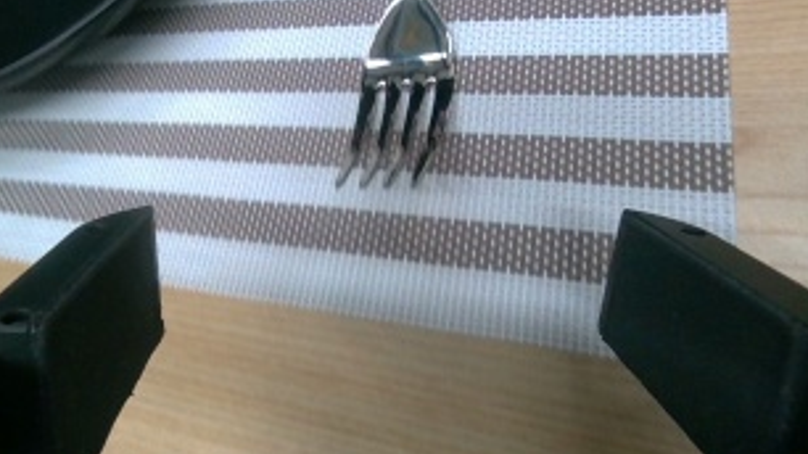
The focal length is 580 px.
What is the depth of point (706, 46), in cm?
12.9
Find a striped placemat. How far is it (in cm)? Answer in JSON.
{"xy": [186, 120], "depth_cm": 17.2}
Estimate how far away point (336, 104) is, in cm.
15.6
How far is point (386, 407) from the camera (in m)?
0.122
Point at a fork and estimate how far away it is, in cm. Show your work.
Location: (407, 75)
Edge pixels: (373, 40), (453, 58)
Span in pixels = sqrt((453 - 373)^2 + (58 - 40)^2) = 82 px
Actual span: about 2.2 cm
Depth = focal length * actual span / span in pixels = 580 * 2.2 / 82 = 15.6 cm
